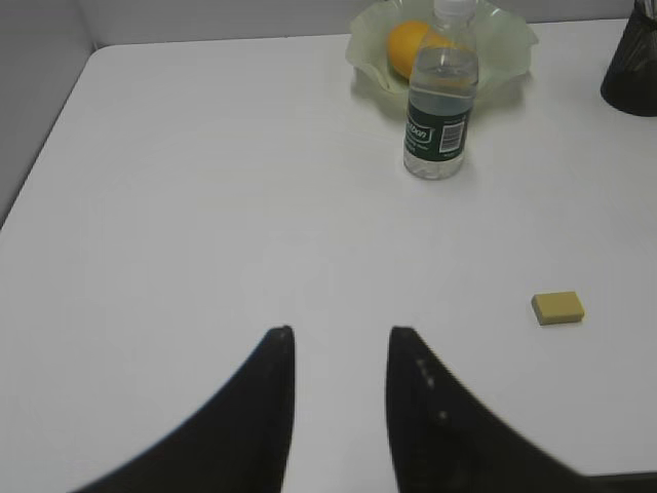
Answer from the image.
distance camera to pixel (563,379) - 35.9 centimeters
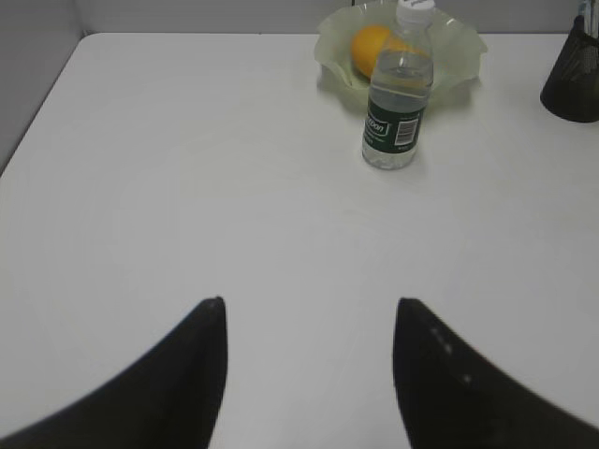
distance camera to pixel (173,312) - 38.2 centimeters
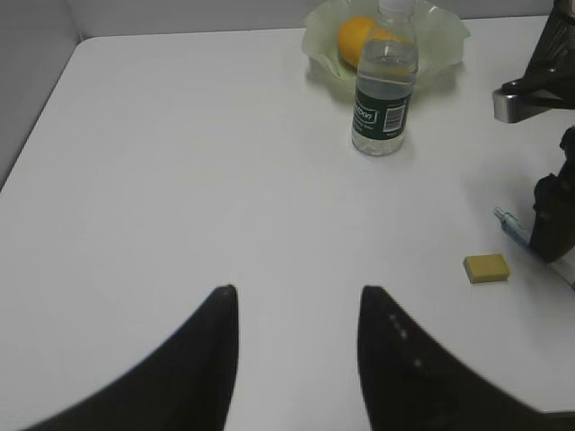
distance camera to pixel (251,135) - 52.4 centimeters
